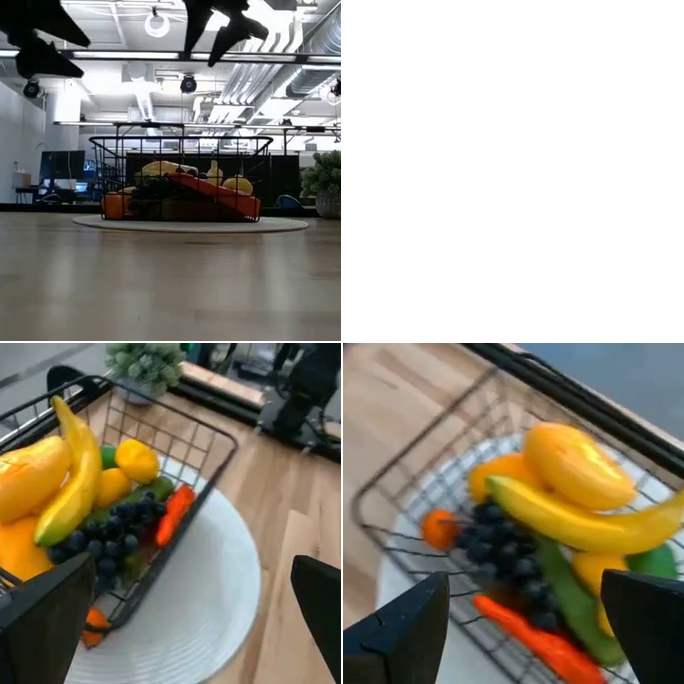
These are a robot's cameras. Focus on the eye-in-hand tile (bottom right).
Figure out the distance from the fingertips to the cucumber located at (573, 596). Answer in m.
0.230
